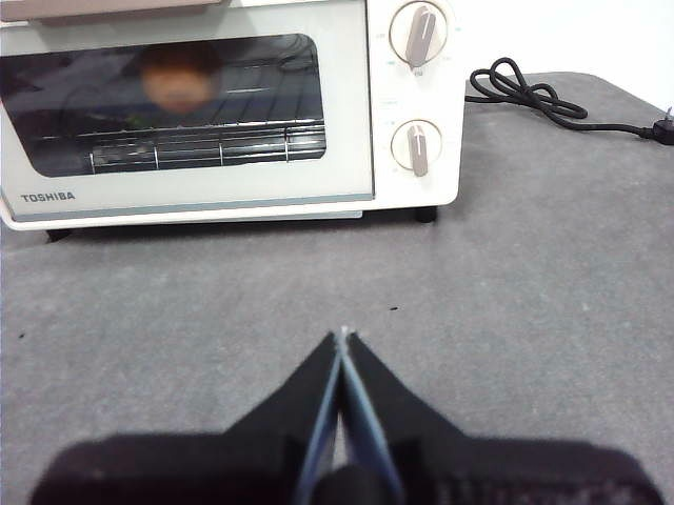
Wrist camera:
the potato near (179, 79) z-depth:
322 millimeters.
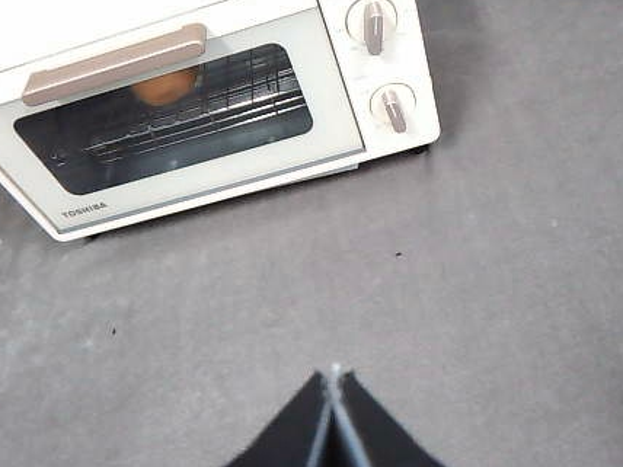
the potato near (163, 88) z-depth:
506 millimeters.
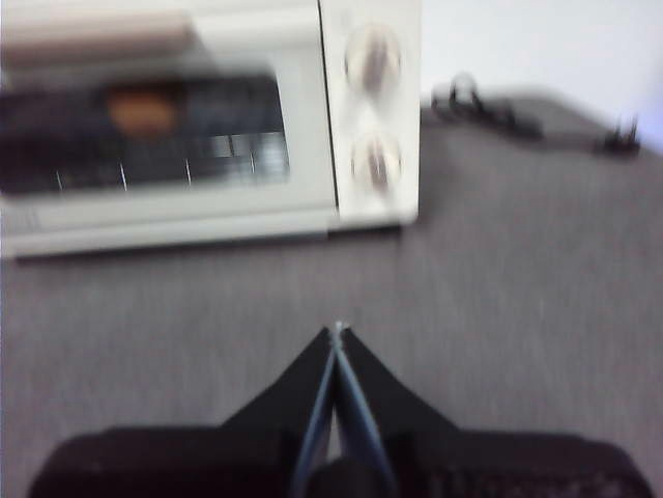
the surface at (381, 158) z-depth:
348 millimeters.
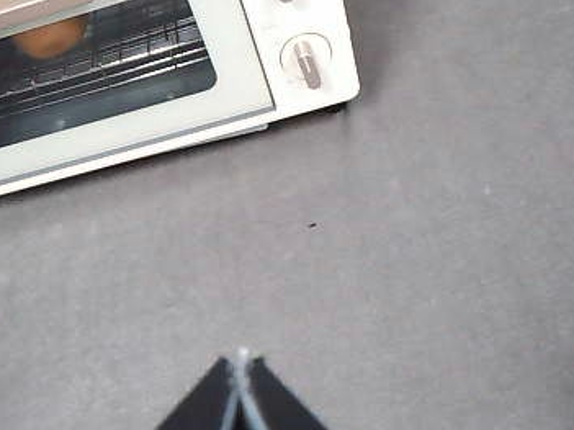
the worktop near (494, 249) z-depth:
485 millimeters.
